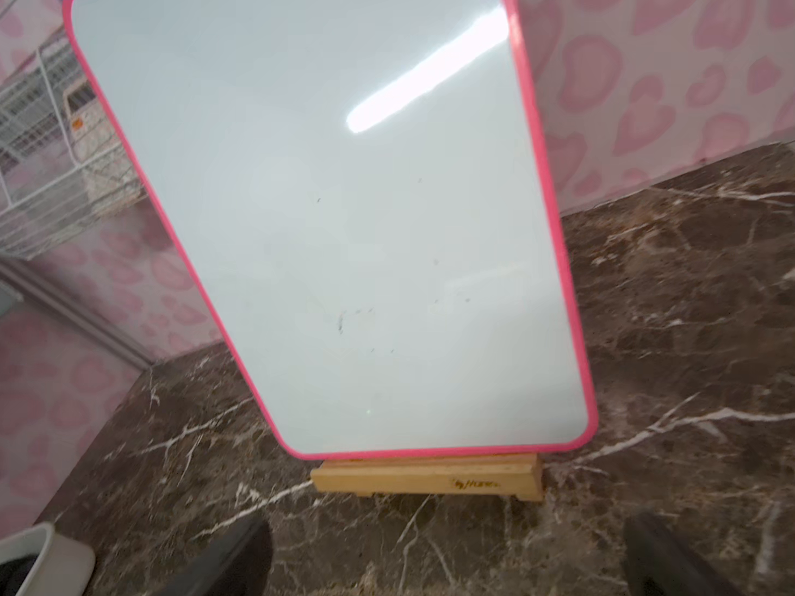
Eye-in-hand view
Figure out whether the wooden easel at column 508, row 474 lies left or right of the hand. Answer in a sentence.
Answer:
That's right.
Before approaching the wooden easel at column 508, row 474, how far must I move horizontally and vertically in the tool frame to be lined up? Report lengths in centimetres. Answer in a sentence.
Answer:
Go 4.3 cm right and 9.9 cm down.
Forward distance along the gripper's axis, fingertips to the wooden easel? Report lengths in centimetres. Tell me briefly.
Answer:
About 11.2 cm.
